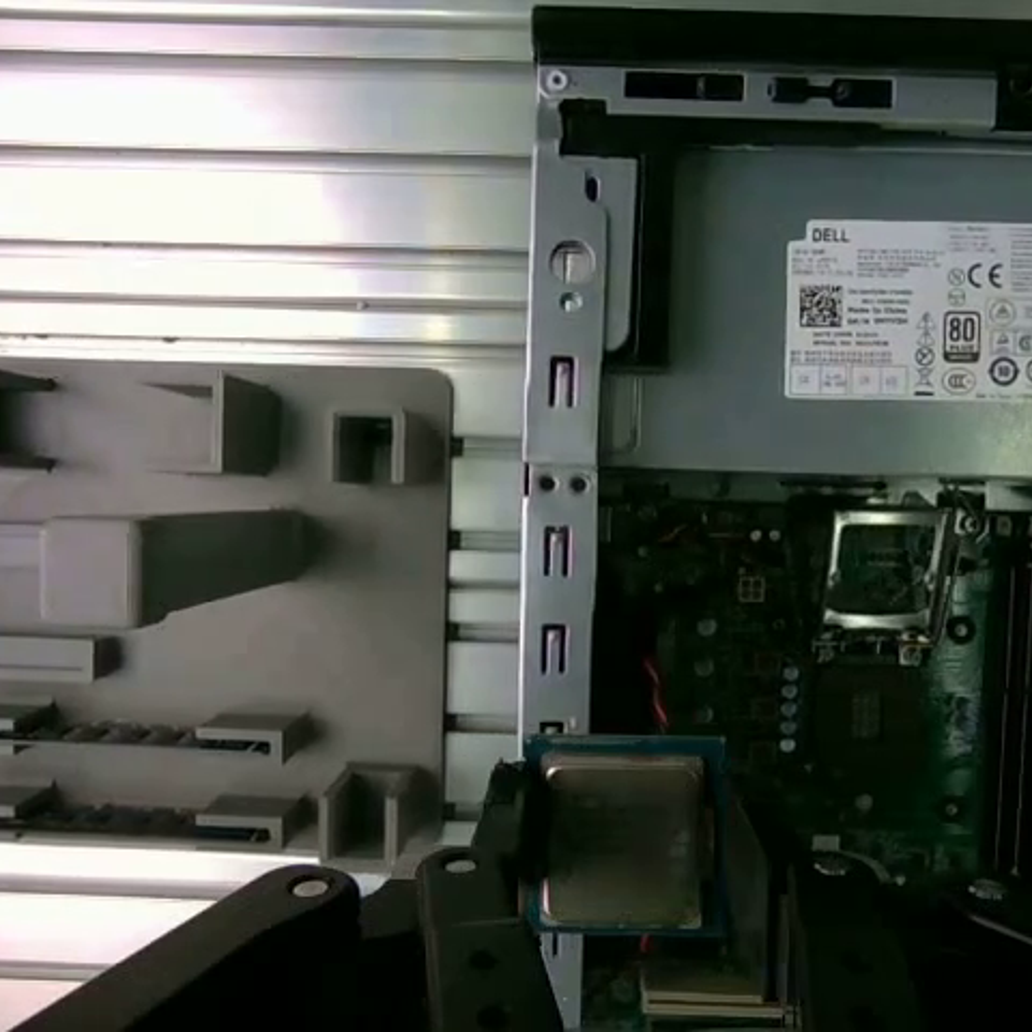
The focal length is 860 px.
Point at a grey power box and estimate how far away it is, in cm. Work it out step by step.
Location: (906, 310)
Edge pixels: (888, 475), (897, 144)
Size in the image = sqrt((897 - 888)**2 + (475 - 144)**2) = 331 px
Actual size ~ 7.8 cm
Distance = focal length * actual size / size in the image = 860 * 7.8 / 331 = 20.3 cm
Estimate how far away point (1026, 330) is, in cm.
20.3
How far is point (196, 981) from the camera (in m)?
0.08
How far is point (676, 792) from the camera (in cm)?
15.6
